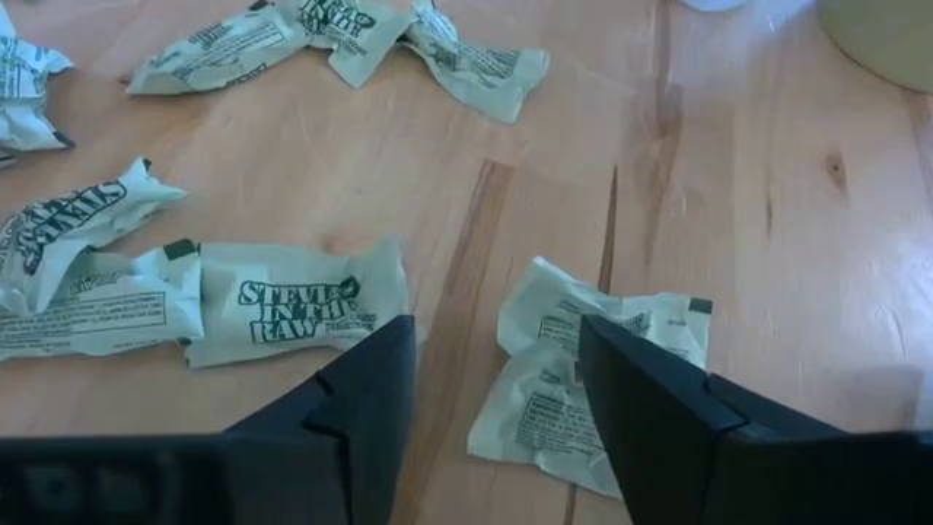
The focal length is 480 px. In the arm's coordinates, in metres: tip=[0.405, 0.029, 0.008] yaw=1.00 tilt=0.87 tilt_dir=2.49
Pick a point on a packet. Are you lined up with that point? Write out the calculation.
Packet: pixel (547, 414)
Spot straight below the gripper: (505, 348)
Gap right in the picture: about 0.011 m
Gap up in the picture: about -0.015 m
Picture right, in the arm's axes = (cos(yaw), sin(yaw)) = (cos(1.00), sin(1.00)) = (0.540, 0.841)
Picture up, in the arm's axes = (-sin(yaw), cos(yaw)) = (-0.841, 0.540)
Move = gap right * picture right + gap up * picture up = 0.011 * (0.540, 0.841) + (-0.015) * (-0.841, 0.540) = (0.019, 0.001) m
New position = tip + move = (0.405, 0.029) + (0.019, 0.001) = (0.424, 0.030) m
Distance to move = sqrt(0.019^2 + 0.001^2) = 0.019 m
Lined up (within 0.02 m)? 0.019 < 0.02, so yes
